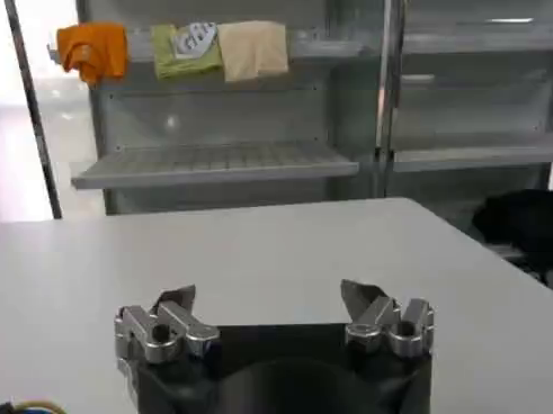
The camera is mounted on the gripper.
- How far is the surface at x=17, y=72 from me, looking through this camera?
- Estimated at 1.55 m.
- What is the range offset of the surface at x=178, y=90 behind the surface at x=353, y=222?
- 0.85 m behind.
- Find the depth of the surface at x=475, y=91.
- Around 1.58 m.
- How much distance separates the camera from the surface at x=460, y=47?
- The depth is 1.16 m.
- Distance of the surface at x=17, y=72 relative to the surface at x=442, y=251?
- ~1.81 m
- Is the distance from the camera to the surface at x=304, y=162 smaller than the distance from the camera to the surface at x=442, y=251?
- no
- Work out how far the surface at x=475, y=91 is from the surface at x=304, y=162.
- Roughly 0.87 m in a straight line.
